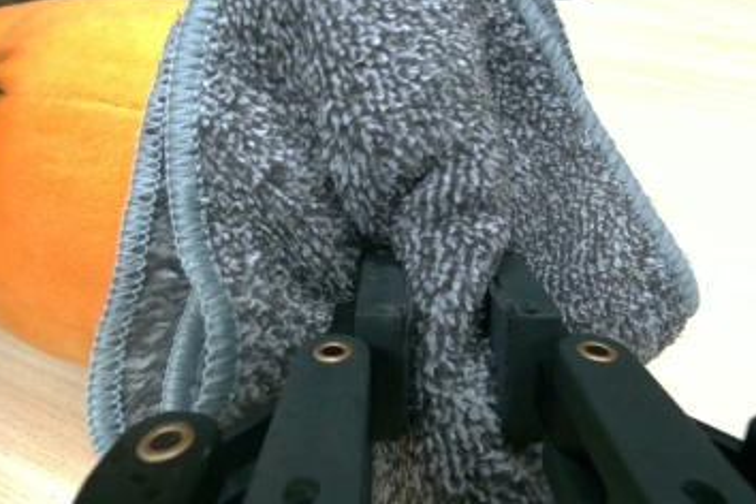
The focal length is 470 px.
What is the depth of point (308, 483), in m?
0.049
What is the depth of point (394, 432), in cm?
7.8
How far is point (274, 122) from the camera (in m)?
0.087
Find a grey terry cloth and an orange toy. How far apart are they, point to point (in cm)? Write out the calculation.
Grey terry cloth: at (370, 116), depth ≈ 8.4 cm
Orange toy: at (37, 178), depth ≈ 8.9 cm
Gap in the image plane ≈ 6.6 cm
Depth gap = 8.9 - 8.4 = 0.5 cm
Straight-line distance = √(gap in the image plane² + depth gap²) = √(6.6² + 0.5²) = 6.6 cm
